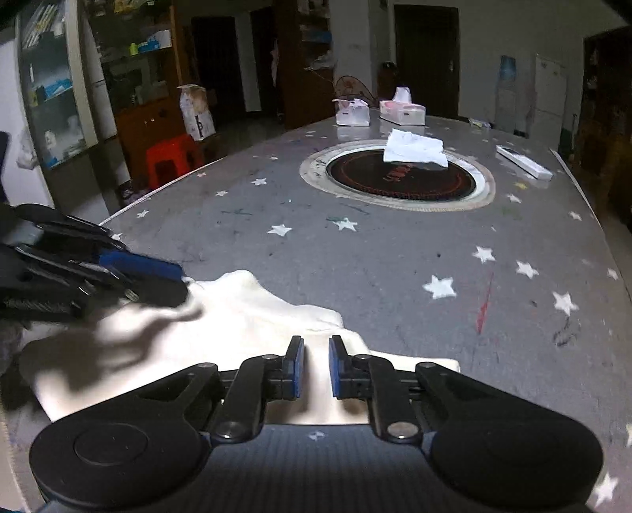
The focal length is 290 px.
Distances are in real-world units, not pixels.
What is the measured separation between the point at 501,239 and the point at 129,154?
2.118 m

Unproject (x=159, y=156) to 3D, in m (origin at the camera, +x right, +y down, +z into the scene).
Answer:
(-1.047, -0.789, 1.649)

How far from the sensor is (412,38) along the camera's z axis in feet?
10.755

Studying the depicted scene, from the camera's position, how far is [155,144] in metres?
1.747

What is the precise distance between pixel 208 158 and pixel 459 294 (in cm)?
231.8

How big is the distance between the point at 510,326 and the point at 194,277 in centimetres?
26.5

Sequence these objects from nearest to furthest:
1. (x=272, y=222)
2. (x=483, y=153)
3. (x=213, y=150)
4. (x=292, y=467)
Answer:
(x=292, y=467), (x=272, y=222), (x=483, y=153), (x=213, y=150)

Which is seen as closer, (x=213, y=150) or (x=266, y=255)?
(x=266, y=255)

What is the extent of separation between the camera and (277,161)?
48.1 centimetres

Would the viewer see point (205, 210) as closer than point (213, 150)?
Yes

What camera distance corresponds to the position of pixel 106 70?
1264 millimetres

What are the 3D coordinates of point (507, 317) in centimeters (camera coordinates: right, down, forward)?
(14.6, 3.3, 18.8)

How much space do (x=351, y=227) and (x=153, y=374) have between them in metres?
0.224

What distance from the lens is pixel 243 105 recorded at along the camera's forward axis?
4469mm

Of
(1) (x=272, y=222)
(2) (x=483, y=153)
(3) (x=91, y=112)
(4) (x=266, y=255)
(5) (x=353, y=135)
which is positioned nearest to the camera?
(4) (x=266, y=255)

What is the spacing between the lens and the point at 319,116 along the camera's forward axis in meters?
3.638

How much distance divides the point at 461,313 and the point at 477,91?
482.5cm

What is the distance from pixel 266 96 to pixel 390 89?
1973mm

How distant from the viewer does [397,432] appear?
0.176 ft

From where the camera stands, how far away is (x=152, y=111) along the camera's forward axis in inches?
66.05

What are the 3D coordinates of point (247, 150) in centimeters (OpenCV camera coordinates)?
(-14.4, -25.9, 56.9)

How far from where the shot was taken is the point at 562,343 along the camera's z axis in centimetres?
16.1

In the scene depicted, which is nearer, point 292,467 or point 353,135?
point 292,467
